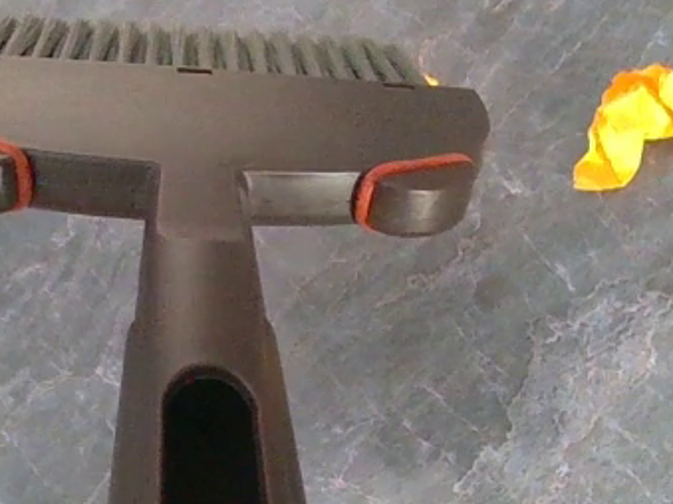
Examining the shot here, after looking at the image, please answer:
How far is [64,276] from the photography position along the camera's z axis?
14.53 inches

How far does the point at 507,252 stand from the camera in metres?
0.30

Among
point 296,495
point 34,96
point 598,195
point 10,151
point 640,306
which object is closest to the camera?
point 296,495

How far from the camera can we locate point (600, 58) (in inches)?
12.62

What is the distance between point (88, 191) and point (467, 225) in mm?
182

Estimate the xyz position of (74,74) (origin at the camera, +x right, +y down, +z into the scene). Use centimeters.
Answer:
(-6.3, -4.3, 18.5)

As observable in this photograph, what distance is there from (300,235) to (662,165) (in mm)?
138

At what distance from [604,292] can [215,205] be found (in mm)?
182

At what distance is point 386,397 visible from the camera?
292mm

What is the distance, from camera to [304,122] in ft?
0.60

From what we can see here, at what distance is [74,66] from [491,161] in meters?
0.18

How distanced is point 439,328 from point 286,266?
71 mm

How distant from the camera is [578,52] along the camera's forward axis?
32.5 cm

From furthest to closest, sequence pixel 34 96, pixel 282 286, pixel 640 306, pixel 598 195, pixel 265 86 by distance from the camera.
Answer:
pixel 282 286, pixel 598 195, pixel 640 306, pixel 265 86, pixel 34 96

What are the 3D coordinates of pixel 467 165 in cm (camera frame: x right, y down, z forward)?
(2.8, -1.9, 18.0)

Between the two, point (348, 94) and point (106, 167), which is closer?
point (106, 167)

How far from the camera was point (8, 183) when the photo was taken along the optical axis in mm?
153

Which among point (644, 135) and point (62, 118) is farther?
point (644, 135)

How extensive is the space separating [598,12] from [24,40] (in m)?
0.23

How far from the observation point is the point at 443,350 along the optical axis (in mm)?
293

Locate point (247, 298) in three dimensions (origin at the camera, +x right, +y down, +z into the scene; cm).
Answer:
(-1.4, 0.7, 11.8)

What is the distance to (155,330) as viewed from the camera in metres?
0.11

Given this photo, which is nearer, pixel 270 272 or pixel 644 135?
pixel 644 135
